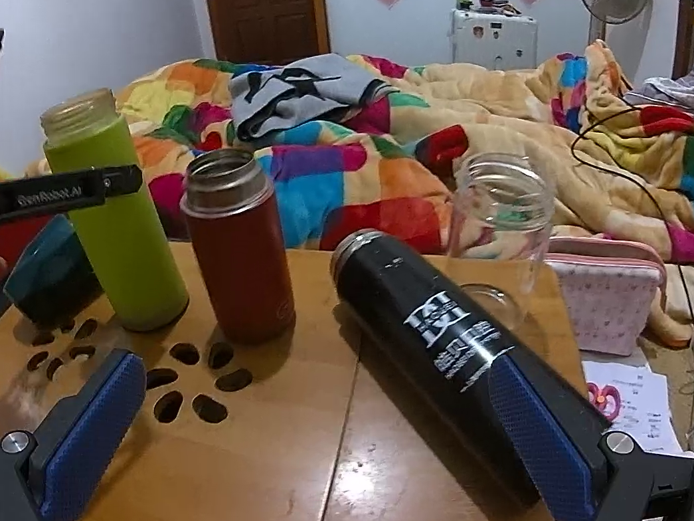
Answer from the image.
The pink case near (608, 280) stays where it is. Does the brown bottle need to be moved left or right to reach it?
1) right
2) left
1
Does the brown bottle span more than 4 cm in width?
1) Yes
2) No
1
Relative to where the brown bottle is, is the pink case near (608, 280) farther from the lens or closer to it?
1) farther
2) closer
1
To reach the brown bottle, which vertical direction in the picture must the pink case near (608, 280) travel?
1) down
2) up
2
